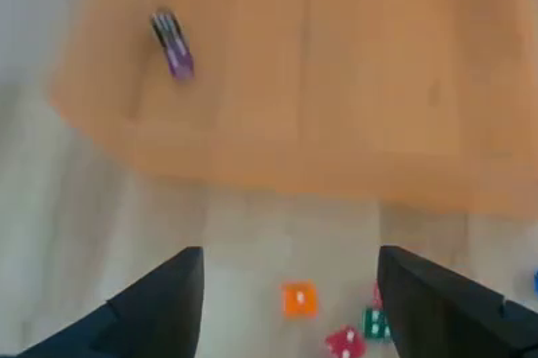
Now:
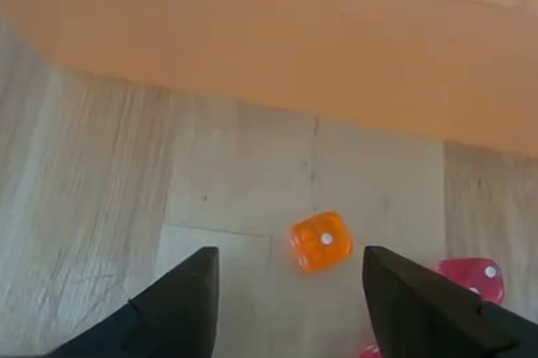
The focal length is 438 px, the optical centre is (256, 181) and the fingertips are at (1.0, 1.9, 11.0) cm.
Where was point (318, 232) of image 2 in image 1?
[296, 292]
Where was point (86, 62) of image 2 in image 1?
[154, 168]
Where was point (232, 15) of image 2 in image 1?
[238, 156]
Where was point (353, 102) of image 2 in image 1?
[314, 185]
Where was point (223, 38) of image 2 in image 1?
[235, 163]
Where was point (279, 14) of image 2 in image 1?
[262, 155]
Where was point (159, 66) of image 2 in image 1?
[198, 171]
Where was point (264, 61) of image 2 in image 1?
[258, 170]
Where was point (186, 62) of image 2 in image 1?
[214, 170]
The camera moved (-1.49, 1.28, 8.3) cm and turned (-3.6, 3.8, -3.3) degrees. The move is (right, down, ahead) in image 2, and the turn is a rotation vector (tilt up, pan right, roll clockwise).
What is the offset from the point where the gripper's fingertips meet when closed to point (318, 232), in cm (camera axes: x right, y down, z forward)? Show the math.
Same point in image 1: (296, 292)
Lens distortion: small
With the camera's turn undone = (296, 292) rotated by (3.6, -3.8, 3.3) degrees = (261, 264)
Parallax in x = 261 - 318 = -57 px
Pixels from centre = 261 - 256 = 5 px
Depth = (focal length * move right - pixels from centre * move ahead) / parallax = (438 * (-1.49) - 5 * 8.3) / (-57) = (-652.62 - 41.5) / (-57) = -694.12 / (-57) = 12.2 cm
Right of the camera = (x - centre x) * depth / focal length = (318 - 256) * 12.2 / 438 = 1.7 cm
Down from the camera = (y - centre y) * depth / focal length = (232 - 181) * 12.2 / 438 = 1.4 cm
Offset = (right, down, depth) - fingertips = (1.7, 1.4, 12.2) - (1.0, 1.9, 11.0) = (0.7, -0.5, 1.2) cm
If I closed now, would that point be between the fingertips? maybe
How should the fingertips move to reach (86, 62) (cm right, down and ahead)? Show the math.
Same point in image 1: (154, 168)
Lens distortion: small
With the camera's turn undone = (154, 168) rotated by (3.6, -3.8, 3.3) degrees = (124, 133)
Parallax in y = 133 - 62 = 71 px
Pixels from centre = 133 - 181 = -48 px
Depth = (focal length * move down - pixels from centre * move ahead) / parallax = (438 * 1.28 - (-48) * 8.3) / 71 = (560.64 - (-398.4)) / 71 = 959.04 / 71 = 13.5 cm
Right of the camera = (x - centre x) * depth / focal length = (86 - 256) * 13.5 / 438 = -5.2 cm
Down from the camera = (y - centre y) * depth / focal length = (62 - 181) * 13.5 / 438 = -3.7 cm
Offset = (right, down, depth) - fingertips = (-5.2, -3.7, 13.5) - (1.0, 1.9, 11.0) = (-6.2, -5.6, 2.5) cm
If I closed now, would that point be between the fingertips? no
